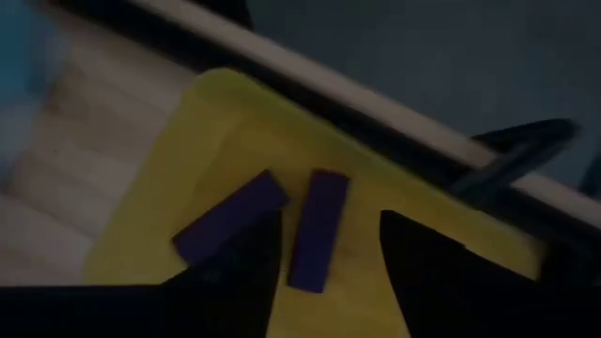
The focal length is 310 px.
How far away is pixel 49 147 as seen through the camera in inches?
7.96

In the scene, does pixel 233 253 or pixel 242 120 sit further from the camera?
pixel 242 120

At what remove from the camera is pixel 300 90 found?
18.8cm

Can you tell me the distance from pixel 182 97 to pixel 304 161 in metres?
0.092

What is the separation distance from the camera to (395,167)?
19.5 cm

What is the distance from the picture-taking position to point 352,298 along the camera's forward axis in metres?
0.200

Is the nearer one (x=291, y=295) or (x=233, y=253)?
(x=233, y=253)

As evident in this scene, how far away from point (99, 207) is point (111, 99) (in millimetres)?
74

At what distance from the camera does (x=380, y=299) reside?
0.200 meters

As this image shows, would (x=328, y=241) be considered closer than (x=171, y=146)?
Yes

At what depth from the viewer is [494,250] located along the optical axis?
0.649ft

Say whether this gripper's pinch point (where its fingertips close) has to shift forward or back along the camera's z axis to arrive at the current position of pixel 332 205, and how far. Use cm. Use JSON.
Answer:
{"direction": "forward", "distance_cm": 7.4}

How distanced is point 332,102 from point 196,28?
9.7 centimetres

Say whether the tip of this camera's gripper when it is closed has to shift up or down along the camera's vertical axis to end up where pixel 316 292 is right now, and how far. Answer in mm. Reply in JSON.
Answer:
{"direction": "down", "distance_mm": 53}

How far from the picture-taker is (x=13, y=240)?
20.1cm

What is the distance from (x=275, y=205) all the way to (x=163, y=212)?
0.254 feet

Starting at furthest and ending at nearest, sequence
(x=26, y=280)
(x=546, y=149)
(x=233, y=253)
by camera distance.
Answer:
(x=26, y=280) > (x=546, y=149) > (x=233, y=253)

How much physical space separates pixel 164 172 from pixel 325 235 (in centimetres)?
11.4

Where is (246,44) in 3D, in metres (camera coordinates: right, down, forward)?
(-0.036, -0.079, 0.190)

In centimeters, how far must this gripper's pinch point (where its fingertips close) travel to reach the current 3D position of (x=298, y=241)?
8.0

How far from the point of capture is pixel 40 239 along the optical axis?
0.659 feet

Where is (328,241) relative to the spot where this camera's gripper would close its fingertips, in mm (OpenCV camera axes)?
(4, 24, 72)

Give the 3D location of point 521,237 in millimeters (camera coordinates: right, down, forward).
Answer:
(144, 44, 199)

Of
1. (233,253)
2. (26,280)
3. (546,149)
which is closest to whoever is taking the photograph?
(233,253)

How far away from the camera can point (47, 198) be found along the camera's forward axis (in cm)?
20.2

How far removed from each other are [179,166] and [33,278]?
122 mm

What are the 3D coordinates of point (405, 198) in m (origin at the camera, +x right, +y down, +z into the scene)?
(0.066, 0.018, 0.199)
